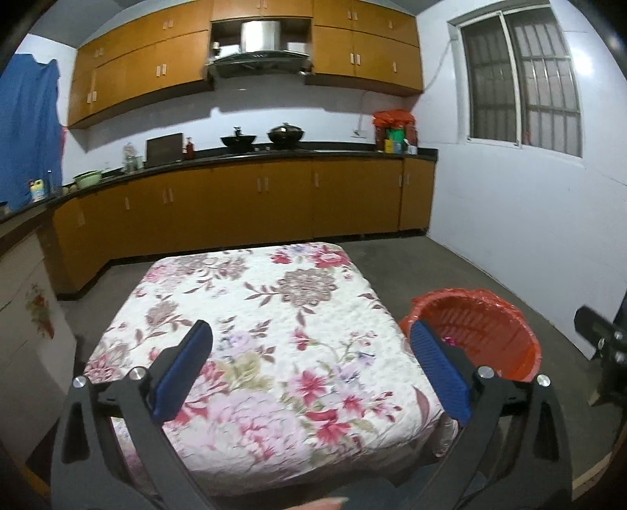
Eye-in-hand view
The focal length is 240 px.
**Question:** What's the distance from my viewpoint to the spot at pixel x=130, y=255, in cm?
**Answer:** about 167.9 cm

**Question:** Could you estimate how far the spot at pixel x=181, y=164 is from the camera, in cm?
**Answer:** about 152.2 cm

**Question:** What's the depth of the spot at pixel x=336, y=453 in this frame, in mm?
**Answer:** about 196 mm

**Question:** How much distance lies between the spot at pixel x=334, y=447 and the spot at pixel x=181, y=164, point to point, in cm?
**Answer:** about 188.1 cm

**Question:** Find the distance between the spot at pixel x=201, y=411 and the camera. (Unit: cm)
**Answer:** about 22.9 cm

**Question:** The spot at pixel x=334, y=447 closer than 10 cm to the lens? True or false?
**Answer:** false

